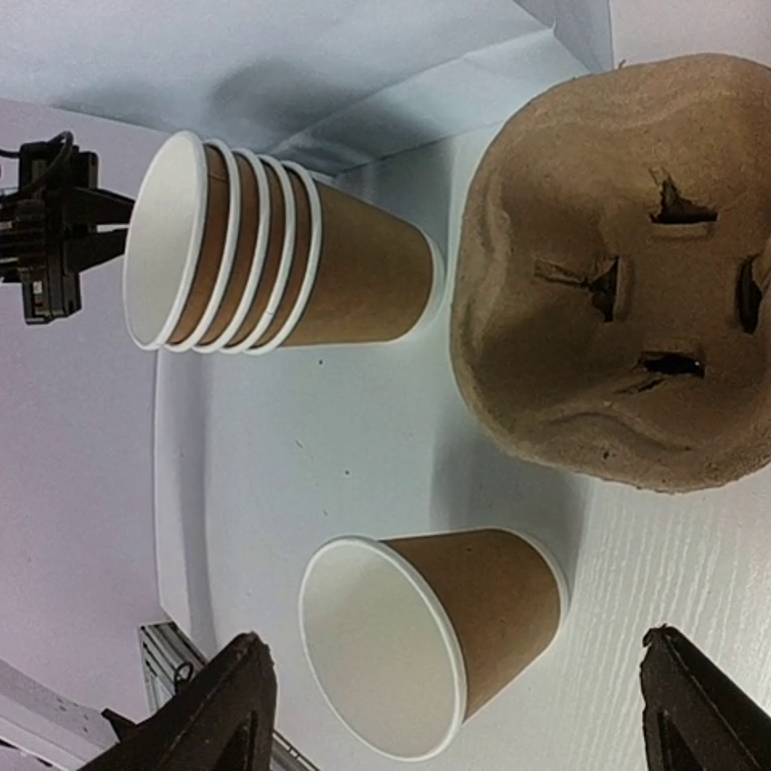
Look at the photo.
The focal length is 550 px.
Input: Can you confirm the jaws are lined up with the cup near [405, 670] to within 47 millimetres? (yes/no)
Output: no
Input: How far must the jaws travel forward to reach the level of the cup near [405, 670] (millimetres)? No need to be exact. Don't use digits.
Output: sixty-four millimetres
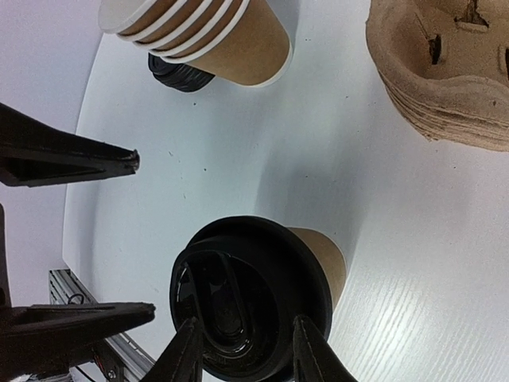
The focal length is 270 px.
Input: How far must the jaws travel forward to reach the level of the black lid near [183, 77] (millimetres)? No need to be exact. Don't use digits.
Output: two hundred sixteen millimetres
